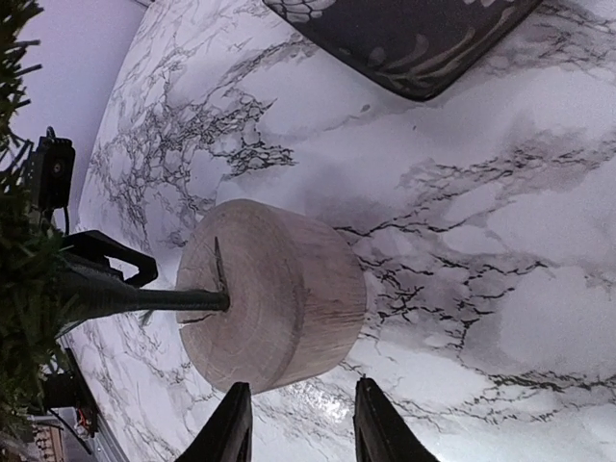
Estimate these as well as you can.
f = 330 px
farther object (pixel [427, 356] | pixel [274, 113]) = pixel [274, 113]
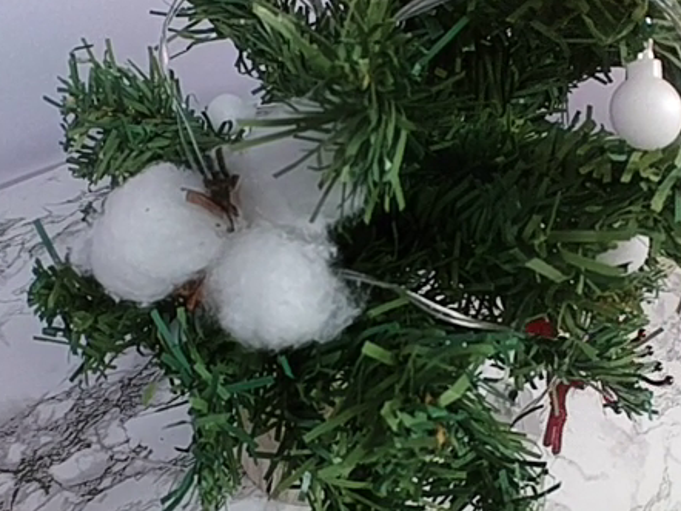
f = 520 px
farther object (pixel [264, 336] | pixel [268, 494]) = pixel [268, 494]
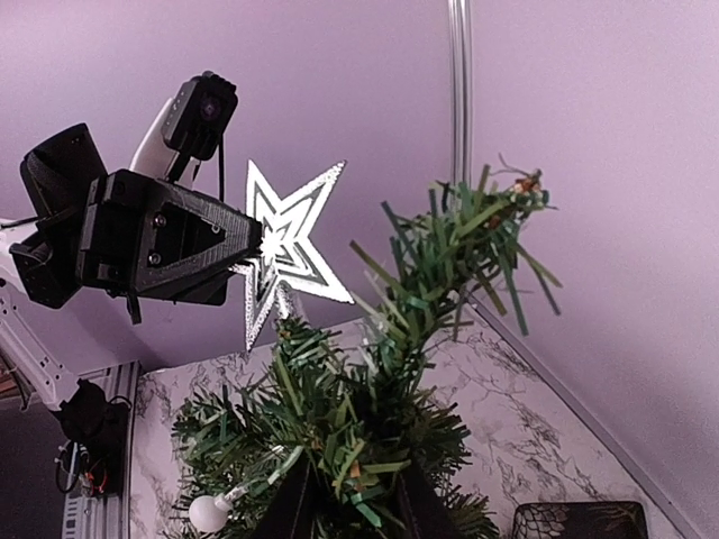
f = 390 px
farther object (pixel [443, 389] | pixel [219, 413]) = pixel [443, 389]
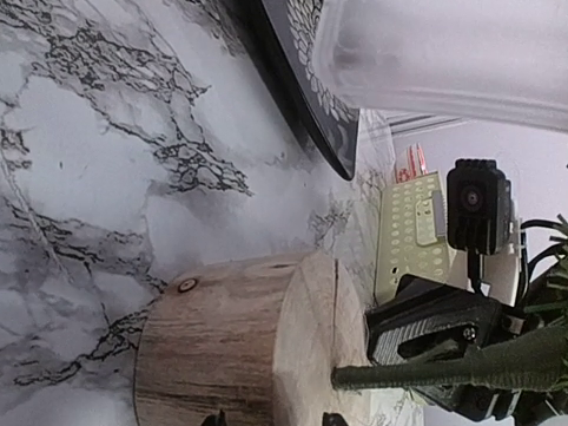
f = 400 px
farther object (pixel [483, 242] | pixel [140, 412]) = pixel [483, 242]
